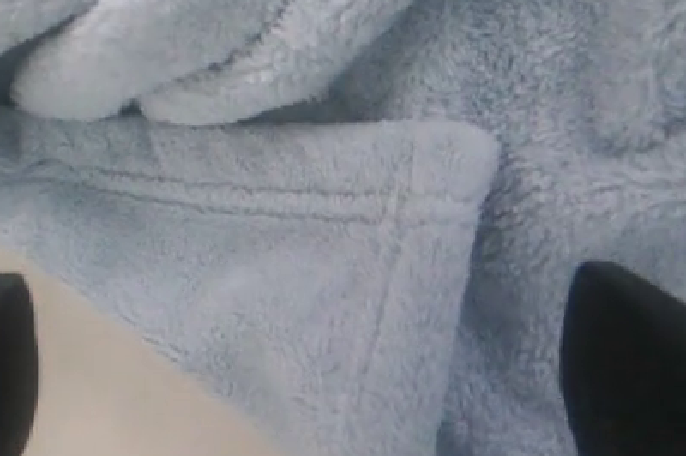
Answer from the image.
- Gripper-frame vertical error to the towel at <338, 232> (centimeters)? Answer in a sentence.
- The gripper should go 2.0 cm down.
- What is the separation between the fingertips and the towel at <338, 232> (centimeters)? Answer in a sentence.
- That's about 8.5 cm.
